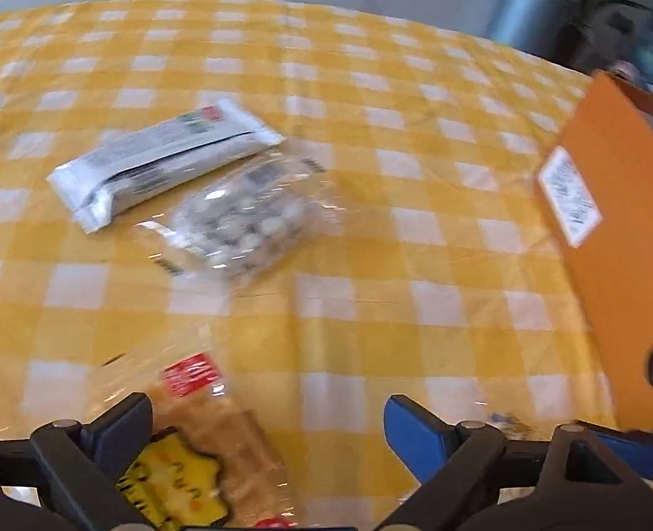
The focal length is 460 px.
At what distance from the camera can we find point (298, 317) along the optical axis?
21.7 centimetres

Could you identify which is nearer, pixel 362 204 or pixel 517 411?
pixel 517 411

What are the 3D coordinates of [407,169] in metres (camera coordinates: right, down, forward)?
(0.056, -0.066, 0.306)

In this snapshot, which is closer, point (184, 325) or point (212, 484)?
point (212, 484)

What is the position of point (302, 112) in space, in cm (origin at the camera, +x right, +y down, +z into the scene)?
(-1.6, -11.2, 32.0)

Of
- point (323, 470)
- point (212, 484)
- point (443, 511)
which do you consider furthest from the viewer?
point (323, 470)

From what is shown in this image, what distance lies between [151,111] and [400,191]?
7.04 inches

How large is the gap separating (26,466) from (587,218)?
315 mm

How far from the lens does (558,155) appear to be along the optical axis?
296mm

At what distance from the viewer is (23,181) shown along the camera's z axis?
0.231 meters

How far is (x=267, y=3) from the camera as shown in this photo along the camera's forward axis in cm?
44.3

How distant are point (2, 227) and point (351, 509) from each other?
0.234 m

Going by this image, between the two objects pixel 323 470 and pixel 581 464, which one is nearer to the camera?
pixel 581 464

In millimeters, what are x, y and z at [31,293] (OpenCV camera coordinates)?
(-145, 12, 191)

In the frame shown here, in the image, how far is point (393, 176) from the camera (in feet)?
0.977

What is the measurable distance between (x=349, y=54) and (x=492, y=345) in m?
0.296

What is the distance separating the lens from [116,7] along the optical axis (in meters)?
0.394

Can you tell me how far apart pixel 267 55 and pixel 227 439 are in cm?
32.8

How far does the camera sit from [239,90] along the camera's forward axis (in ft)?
1.062

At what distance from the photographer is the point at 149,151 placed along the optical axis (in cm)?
24.8

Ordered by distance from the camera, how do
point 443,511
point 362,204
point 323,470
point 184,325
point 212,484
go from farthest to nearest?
point 362,204 → point 184,325 → point 323,470 → point 212,484 → point 443,511

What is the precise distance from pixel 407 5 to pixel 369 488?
62.35 inches

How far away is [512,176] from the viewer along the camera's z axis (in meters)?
0.334
